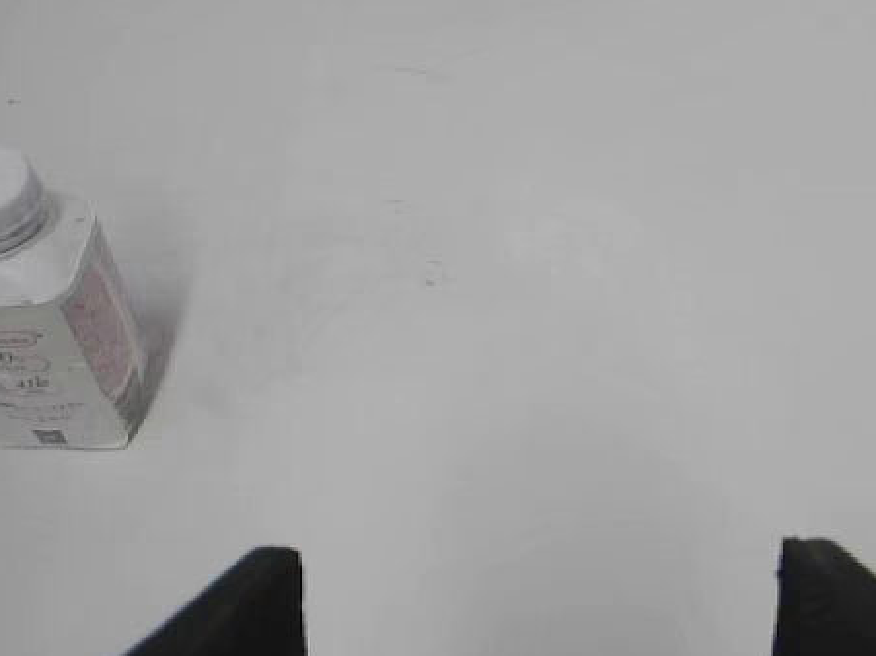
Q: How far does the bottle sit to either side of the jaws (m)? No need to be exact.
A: Left: 0.18 metres.
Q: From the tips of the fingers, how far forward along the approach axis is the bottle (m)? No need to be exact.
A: 0.23 metres.
